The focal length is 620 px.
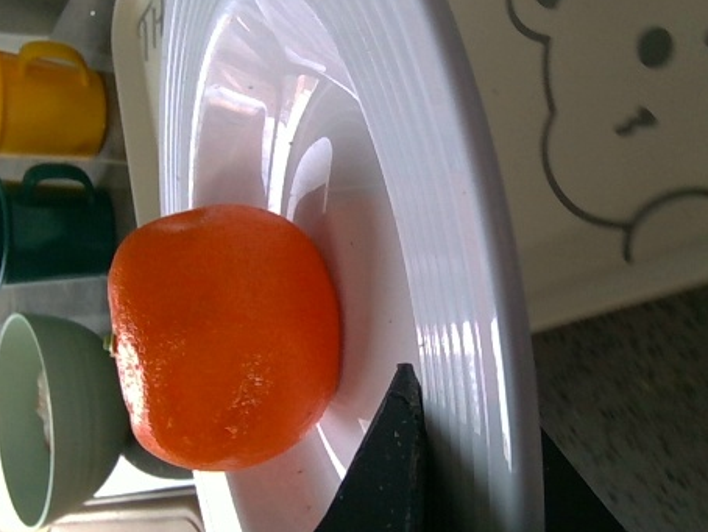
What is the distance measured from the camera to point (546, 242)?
0.563 ft

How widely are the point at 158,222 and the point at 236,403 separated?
50mm

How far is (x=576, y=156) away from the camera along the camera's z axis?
0.164 m

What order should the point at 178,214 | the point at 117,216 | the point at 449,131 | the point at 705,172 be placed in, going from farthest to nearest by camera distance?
1. the point at 117,216
2. the point at 178,214
3. the point at 705,172
4. the point at 449,131

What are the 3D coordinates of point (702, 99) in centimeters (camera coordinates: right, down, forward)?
(8.2, -3.9, 13.8)

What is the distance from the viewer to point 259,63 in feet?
0.558

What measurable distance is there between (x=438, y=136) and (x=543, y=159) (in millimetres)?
118

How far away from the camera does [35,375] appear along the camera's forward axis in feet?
1.468

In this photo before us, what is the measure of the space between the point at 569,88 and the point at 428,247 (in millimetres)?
115

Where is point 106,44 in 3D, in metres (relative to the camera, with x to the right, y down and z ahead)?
(-0.171, -0.154, 0.436)

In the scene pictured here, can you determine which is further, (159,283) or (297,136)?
(297,136)

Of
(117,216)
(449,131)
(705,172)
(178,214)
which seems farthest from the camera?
(117,216)

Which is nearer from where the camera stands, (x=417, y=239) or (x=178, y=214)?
(x=417, y=239)

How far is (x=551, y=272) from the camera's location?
6.71 inches

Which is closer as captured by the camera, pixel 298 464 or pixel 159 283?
pixel 159 283

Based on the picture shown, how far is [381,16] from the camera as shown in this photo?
7.3 cm

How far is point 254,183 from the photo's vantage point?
0.194m

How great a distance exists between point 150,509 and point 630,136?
340 mm

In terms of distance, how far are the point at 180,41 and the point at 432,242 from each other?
15.0 cm

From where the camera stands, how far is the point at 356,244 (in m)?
0.154

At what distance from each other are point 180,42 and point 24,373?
34.2 cm

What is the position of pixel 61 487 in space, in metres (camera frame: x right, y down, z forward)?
(-0.164, 0.125, 0.366)

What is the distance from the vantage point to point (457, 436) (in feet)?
0.239
